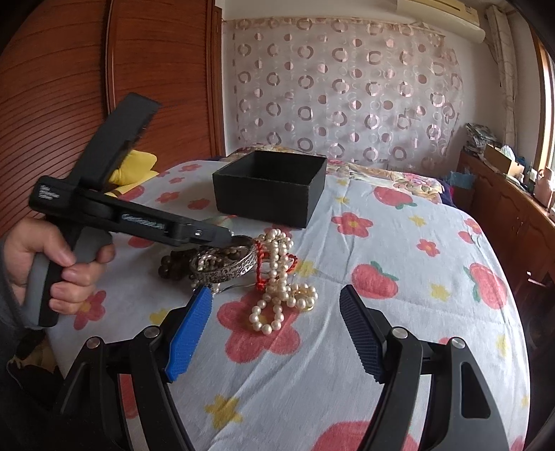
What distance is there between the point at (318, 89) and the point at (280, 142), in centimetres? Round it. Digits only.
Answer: 69
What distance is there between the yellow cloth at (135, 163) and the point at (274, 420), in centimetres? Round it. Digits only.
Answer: 78
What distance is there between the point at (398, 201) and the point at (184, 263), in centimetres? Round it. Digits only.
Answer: 34
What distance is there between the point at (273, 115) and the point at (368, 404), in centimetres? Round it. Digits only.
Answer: 229
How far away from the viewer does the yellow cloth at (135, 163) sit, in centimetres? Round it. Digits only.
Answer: 61
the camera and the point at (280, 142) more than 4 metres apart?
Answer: Nope
